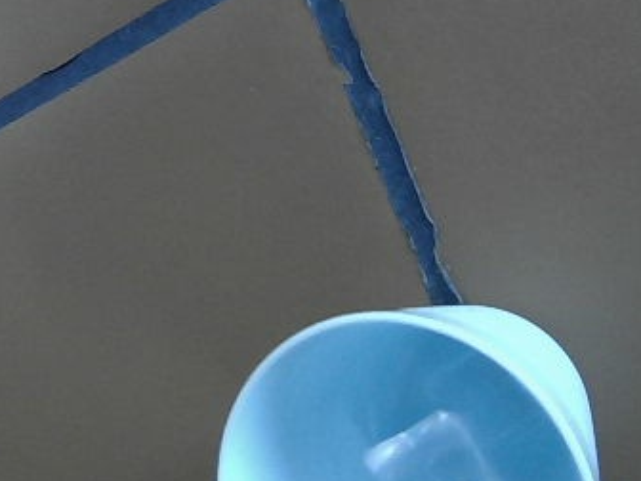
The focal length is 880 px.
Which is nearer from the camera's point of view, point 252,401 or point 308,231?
point 252,401

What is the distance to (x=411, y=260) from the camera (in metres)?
0.257

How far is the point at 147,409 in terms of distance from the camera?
29.5 cm

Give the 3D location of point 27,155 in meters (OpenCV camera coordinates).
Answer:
(-0.104, -0.030, 0.305)

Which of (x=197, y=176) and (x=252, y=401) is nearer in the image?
(x=252, y=401)

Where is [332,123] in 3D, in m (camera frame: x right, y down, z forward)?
(0.004, -0.035, 0.262)

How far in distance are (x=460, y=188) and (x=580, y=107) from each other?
39 millimetres

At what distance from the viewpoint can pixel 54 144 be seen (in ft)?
0.987

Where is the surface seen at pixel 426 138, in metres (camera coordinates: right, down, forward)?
(0.030, -0.029, 0.252)

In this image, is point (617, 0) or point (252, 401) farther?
point (617, 0)

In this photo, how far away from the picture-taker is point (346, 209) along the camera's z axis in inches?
10.36

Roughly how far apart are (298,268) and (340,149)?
0.038 m

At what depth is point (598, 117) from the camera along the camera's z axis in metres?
0.235

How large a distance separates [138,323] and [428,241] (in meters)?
0.103

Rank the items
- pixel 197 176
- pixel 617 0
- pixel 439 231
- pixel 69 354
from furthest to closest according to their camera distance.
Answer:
pixel 69 354
pixel 197 176
pixel 439 231
pixel 617 0

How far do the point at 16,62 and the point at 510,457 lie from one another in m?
0.208

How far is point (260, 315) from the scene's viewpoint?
0.908 ft

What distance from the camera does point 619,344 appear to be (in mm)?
239

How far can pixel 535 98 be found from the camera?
241 mm

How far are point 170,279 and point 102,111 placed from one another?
0.202ft

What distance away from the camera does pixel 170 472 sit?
0.965 ft

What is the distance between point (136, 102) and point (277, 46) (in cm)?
5.4

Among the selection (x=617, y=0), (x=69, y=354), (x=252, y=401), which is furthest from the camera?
(x=69, y=354)
